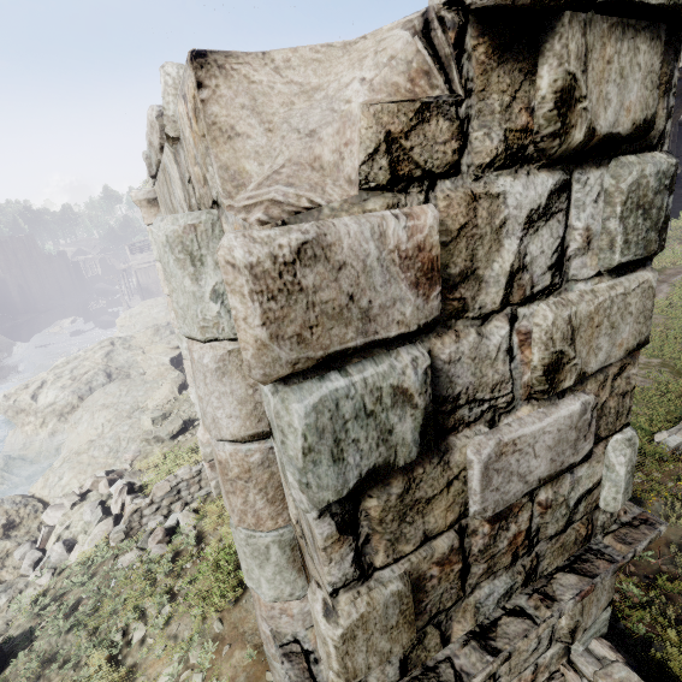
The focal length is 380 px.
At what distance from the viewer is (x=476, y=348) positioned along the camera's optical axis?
193cm

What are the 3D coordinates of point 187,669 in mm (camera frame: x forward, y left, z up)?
(5161, 2040, -4358)

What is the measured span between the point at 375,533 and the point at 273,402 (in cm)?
95

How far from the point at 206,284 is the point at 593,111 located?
2006 mm

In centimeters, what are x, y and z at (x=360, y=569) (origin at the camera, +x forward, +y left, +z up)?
(196, -10, -116)

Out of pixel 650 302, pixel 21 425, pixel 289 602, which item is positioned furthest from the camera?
pixel 21 425

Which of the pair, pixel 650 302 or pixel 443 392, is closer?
pixel 443 392

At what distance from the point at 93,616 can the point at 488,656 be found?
6941 millimetres

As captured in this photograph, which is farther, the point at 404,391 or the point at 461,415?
the point at 461,415

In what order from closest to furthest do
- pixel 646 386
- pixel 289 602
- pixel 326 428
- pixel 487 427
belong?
pixel 326 428 → pixel 487 427 → pixel 289 602 → pixel 646 386

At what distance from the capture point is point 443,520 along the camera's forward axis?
215 cm

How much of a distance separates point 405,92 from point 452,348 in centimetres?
110

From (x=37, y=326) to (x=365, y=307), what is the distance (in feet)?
234

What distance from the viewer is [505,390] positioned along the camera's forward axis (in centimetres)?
211

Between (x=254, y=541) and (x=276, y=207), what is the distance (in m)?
2.09

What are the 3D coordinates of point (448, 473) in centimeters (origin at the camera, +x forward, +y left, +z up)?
(207, -58, -71)

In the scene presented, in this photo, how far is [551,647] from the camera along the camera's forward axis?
127 inches

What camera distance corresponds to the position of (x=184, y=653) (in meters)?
5.35

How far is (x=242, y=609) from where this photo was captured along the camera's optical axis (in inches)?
221

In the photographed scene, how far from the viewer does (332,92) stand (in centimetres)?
152

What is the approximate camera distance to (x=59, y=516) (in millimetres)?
9767

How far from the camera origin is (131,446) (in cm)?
1197

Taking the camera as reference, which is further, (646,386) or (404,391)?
(646,386)
